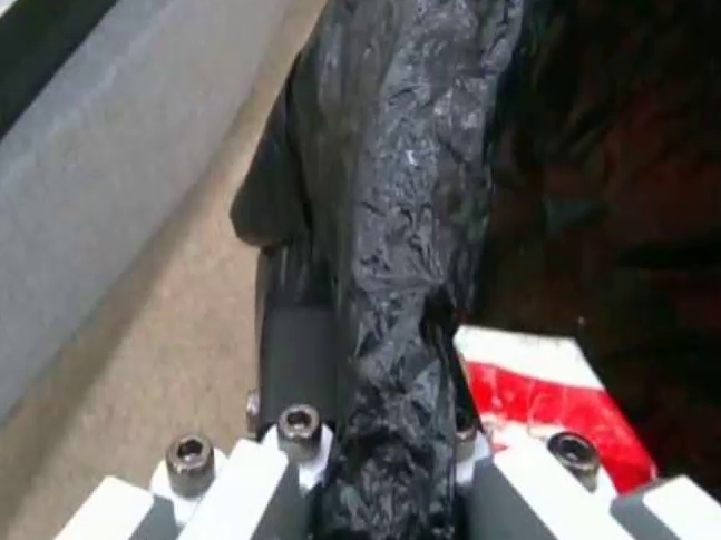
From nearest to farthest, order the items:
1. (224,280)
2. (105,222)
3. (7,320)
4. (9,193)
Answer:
(9,193), (7,320), (105,222), (224,280)

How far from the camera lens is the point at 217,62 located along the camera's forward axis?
0.516m

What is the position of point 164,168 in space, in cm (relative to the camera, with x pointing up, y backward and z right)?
(7.2, -50.0, -18.6)

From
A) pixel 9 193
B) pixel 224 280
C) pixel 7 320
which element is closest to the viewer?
pixel 9 193

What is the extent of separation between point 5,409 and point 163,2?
28.9cm

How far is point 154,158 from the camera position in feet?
1.569

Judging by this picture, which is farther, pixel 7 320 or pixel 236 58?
pixel 236 58

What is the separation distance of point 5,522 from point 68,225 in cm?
18.8

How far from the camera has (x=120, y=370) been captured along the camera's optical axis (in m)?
0.474

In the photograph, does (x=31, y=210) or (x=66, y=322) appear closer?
(x=31, y=210)

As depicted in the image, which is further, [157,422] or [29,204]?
[157,422]

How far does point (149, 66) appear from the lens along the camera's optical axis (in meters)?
0.423

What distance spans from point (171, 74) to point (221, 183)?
0.447ft

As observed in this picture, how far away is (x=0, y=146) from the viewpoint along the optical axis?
336 millimetres

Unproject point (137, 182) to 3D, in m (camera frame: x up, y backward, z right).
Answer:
(0.059, -0.468, -0.199)

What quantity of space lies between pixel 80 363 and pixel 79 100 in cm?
19.3

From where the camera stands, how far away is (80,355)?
0.474 metres

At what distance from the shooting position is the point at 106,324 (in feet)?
1.608

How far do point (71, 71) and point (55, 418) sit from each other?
0.739 ft

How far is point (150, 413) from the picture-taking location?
0.461m

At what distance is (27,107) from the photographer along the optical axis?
348mm

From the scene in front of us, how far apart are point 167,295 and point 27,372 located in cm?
13.3

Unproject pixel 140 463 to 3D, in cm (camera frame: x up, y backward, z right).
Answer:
(-12.3, -44.2, -18.6)
